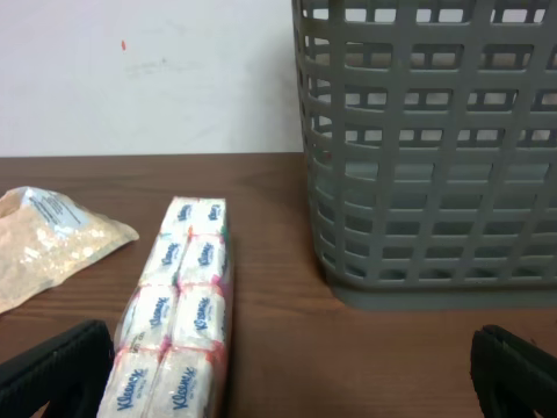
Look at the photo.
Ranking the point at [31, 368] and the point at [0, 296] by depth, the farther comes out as the point at [0, 296].
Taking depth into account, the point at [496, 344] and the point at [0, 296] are 0.391m apart.
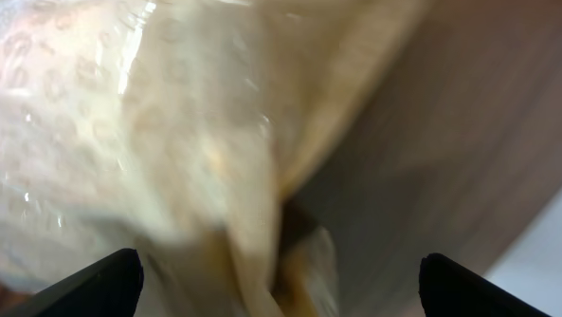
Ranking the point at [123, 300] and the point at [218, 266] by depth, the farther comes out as the point at [218, 266].
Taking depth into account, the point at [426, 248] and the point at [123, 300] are 0.206m apart.
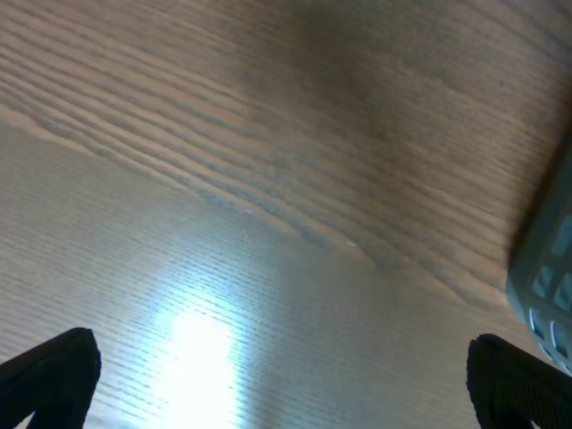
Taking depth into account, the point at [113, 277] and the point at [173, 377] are 0.089m apart.
